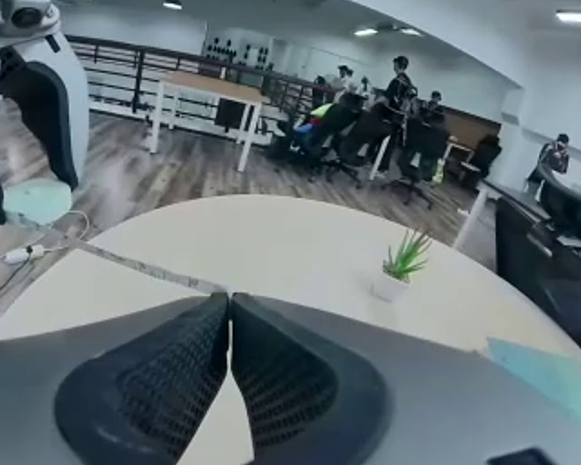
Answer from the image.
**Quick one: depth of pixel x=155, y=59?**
9.6 feet

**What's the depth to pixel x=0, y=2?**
0.2 feet

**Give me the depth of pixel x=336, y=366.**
0.2 feet

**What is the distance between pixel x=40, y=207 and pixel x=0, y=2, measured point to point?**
0.4 feet

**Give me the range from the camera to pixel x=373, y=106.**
8.4 feet

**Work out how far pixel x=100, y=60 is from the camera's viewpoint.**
8.8 feet

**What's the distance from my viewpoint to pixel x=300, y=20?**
12.3 feet

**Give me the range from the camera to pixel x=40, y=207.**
0.4 feet

